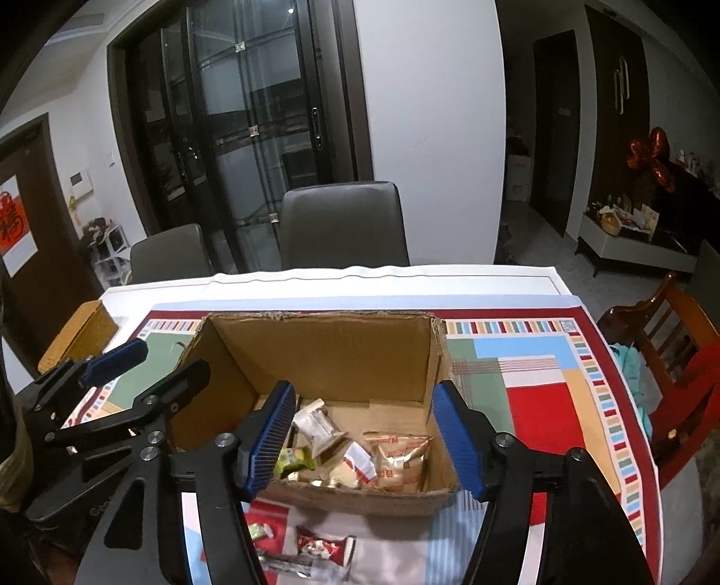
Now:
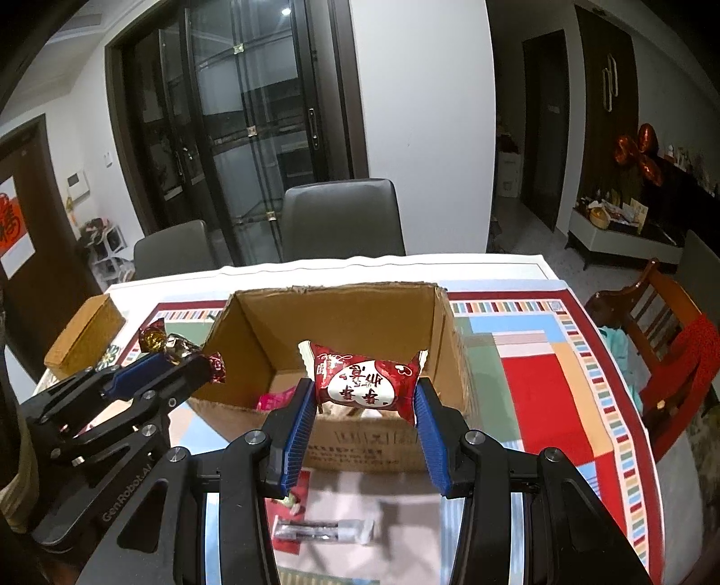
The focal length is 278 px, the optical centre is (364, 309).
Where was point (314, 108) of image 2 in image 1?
[317, 107]
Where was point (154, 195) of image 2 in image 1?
[156, 195]
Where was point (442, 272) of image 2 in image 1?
[446, 285]
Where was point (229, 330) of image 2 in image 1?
[203, 352]
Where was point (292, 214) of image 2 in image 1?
[290, 218]
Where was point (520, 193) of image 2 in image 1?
[530, 197]
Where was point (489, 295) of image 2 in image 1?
[497, 313]
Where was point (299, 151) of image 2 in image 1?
[303, 152]
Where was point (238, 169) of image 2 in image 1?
[241, 170]
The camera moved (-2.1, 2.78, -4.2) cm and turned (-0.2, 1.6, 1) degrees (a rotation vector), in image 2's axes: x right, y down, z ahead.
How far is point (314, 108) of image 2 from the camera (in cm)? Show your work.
Match in image 1: (317, 107)
Lens distortion: too large to triangulate
Depth ≈ 103.6 cm
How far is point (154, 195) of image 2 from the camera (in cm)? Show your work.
Match in image 1: (156, 195)
Lens distortion: too large to triangulate
Depth ≈ 141.3 cm
